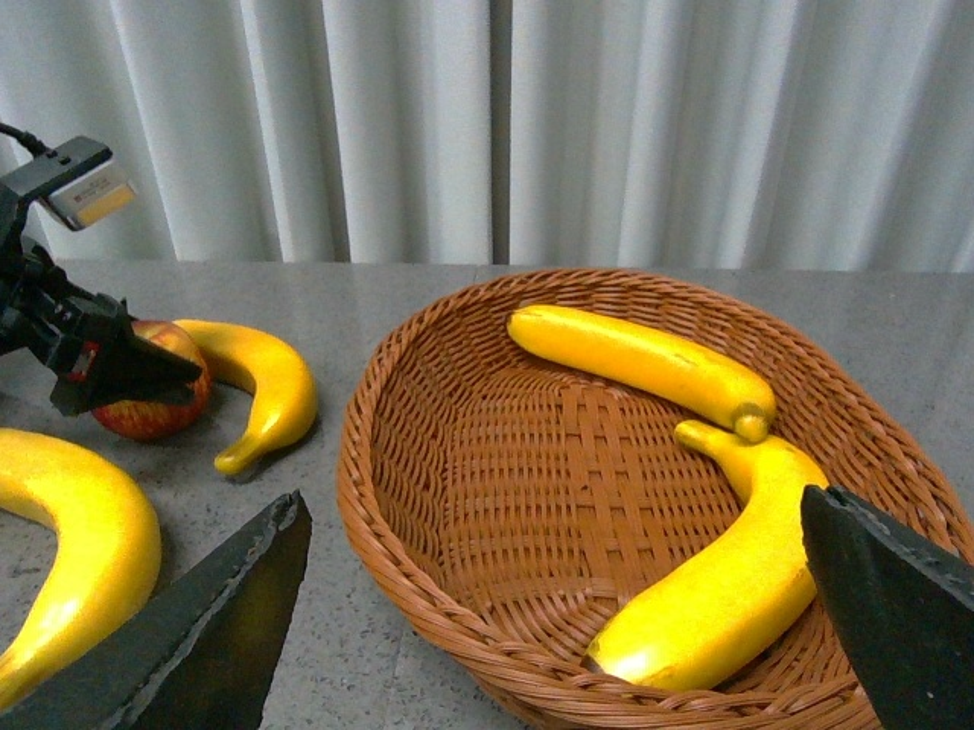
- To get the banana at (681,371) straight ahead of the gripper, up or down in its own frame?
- In the gripper frame, pointing straight at the banana at (681,371) requires the gripper to move down.
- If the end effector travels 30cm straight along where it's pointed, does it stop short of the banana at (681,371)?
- no
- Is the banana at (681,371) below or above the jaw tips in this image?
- The banana at (681,371) appears above the jaw tips in the image.
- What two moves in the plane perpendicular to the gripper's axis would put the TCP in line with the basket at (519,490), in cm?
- To center the basket at (519,490) on the tool axis, the gripper moves 0.9cm right and 14.8cm down.
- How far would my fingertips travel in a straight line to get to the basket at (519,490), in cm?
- Measured from the fingertips, the basket at (519,490) is 22.9cm away.
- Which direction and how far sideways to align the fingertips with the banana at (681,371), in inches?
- The side offset from the fingertips to the banana at (681,371) works out to 4.2in right.
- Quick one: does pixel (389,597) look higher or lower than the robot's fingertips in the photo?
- Pixel (389,597) is lower in the photo.
